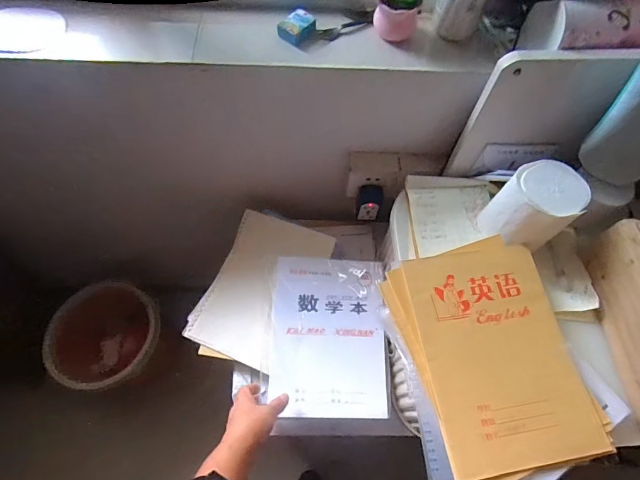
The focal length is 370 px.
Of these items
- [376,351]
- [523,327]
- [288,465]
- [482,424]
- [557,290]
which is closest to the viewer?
[482,424]

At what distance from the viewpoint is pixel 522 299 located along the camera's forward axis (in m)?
0.475

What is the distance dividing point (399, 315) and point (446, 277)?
0.084m

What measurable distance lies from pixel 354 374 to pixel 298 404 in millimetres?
98

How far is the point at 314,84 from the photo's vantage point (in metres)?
0.663

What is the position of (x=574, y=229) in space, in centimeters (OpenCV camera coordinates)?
(39.1, -1.6, 55.4)

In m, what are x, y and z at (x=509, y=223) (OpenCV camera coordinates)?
(0.257, -0.022, 0.493)

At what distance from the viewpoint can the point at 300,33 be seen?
487mm

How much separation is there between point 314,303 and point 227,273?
0.178 m

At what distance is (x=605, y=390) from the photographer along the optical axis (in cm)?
44.1

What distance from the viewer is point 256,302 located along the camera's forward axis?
2.123 ft

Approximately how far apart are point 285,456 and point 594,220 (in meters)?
0.971

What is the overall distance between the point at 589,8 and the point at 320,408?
607mm

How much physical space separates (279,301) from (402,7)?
0.455 m

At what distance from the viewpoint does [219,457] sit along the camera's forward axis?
0.392 m

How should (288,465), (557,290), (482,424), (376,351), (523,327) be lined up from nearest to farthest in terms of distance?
(482,424) < (523,327) < (557,290) < (376,351) < (288,465)

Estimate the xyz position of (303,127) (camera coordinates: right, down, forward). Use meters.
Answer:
(-0.031, -0.209, 0.693)

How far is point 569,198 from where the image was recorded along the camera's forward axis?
0.446m

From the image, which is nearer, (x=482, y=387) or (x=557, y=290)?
(x=482, y=387)

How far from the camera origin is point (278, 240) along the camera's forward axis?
26.86 inches

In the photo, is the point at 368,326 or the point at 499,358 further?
the point at 368,326

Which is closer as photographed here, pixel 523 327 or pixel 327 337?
pixel 523 327

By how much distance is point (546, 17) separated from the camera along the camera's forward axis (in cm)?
42.7
